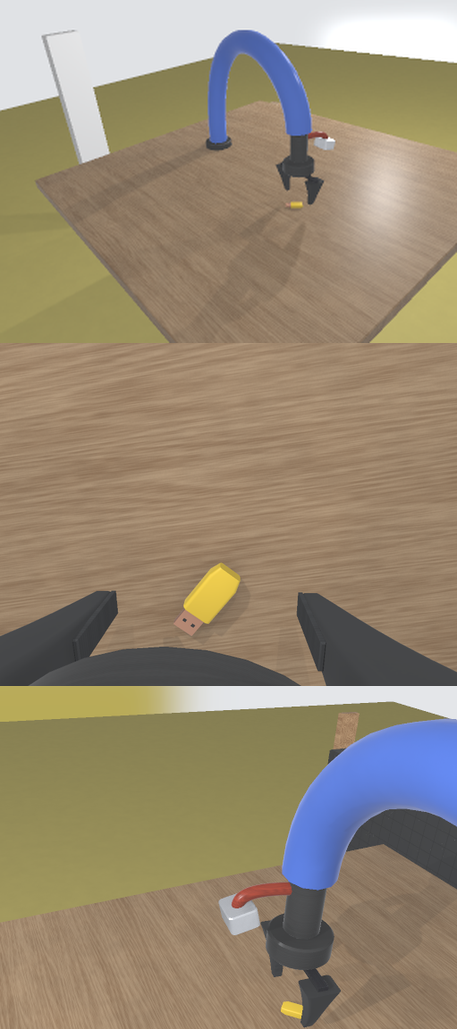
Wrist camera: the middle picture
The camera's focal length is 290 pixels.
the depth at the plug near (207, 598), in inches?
That's 5.8 in.
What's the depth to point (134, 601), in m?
Approximately 0.157 m.
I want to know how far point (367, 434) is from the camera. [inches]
Around 5.3 in.
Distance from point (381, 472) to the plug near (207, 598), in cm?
~10.4 cm
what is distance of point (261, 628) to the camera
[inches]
I'd say 6.3 in.
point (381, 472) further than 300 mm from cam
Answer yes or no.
no
